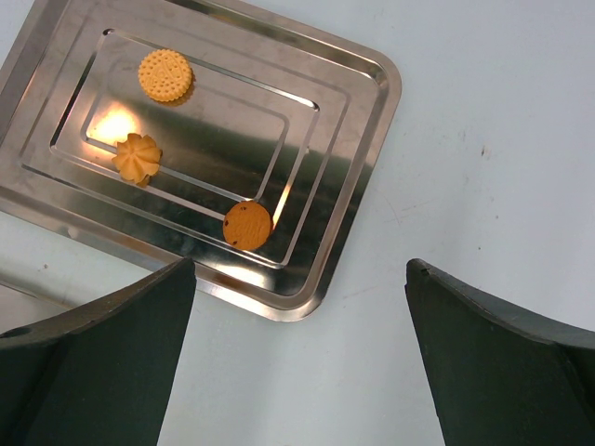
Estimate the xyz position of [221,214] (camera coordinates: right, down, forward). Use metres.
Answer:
(-0.071, -0.010, 0.324)

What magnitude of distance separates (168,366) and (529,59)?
398 millimetres

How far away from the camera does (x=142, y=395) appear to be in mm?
101

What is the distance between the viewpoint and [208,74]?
0.337 metres

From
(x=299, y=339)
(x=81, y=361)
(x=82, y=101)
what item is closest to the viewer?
(x=81, y=361)

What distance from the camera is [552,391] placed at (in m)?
0.062

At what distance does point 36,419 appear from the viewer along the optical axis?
65 mm

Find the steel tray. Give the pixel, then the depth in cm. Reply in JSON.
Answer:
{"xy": [353, 186], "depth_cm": 32.3}

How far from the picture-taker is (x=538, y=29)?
0.344m

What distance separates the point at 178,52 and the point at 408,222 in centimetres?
26.5

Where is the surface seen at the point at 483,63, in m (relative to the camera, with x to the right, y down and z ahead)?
(0.172, -0.153, 0.341)

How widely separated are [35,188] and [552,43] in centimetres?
50.1

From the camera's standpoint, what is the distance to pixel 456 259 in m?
0.321

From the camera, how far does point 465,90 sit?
33.8 cm

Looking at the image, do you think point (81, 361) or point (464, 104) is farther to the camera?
point (464, 104)

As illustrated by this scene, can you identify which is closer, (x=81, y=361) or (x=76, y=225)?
(x=81, y=361)

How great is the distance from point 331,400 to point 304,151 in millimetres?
219

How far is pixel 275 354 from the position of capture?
1.025 feet
